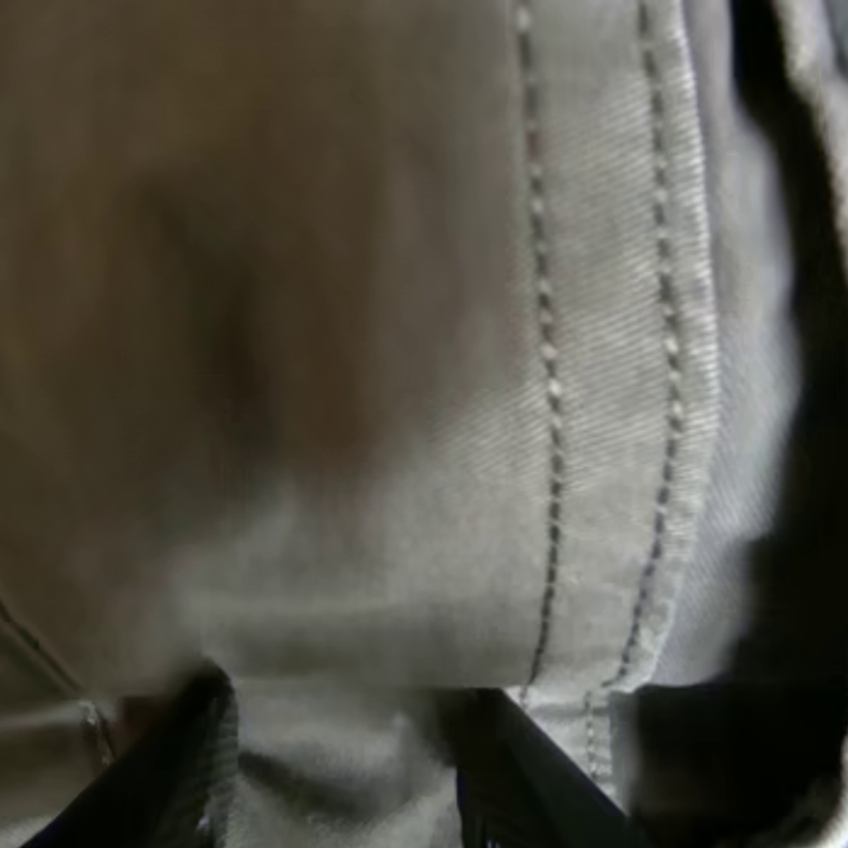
> The grey cloth seen at (x=380, y=351): nearer than 3 cm to the end effector's fingertips?
no
